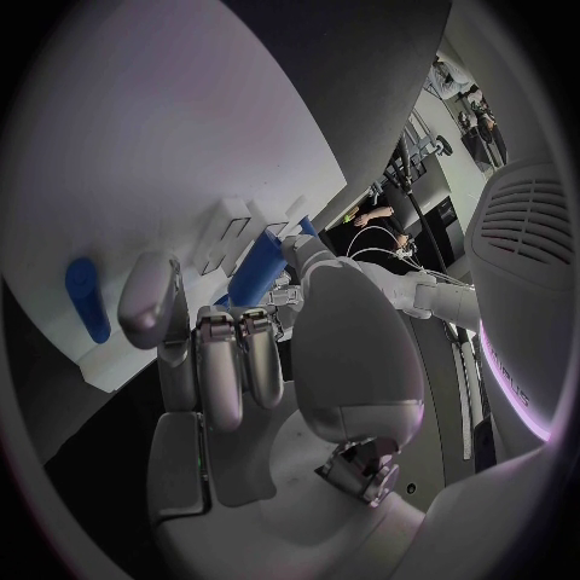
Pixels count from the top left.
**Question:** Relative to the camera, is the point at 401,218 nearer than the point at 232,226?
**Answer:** No

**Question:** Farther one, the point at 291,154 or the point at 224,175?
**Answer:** point at 291,154

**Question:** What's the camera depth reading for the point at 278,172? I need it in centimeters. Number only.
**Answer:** 10.8

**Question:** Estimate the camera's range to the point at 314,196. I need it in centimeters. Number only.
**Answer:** 21.1

